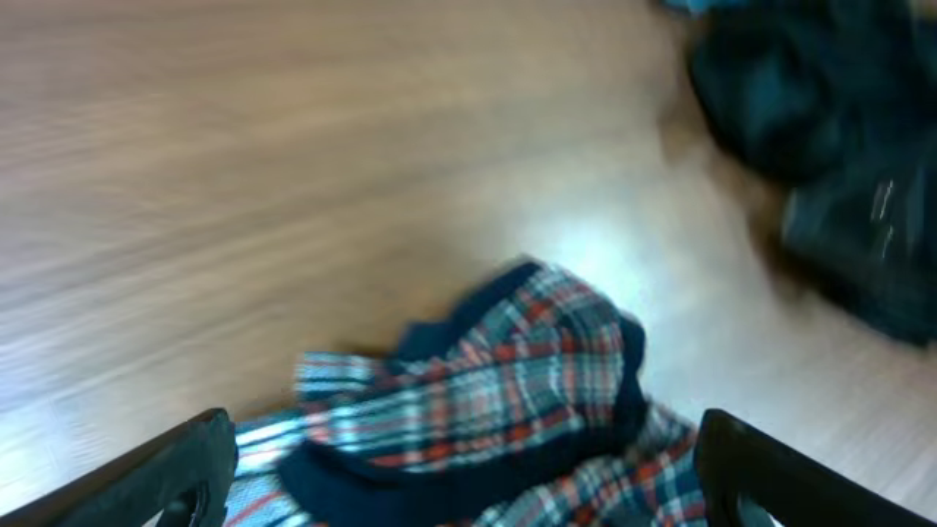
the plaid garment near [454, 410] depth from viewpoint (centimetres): 22.8
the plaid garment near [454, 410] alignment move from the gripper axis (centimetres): left 0.6, then down 9.1
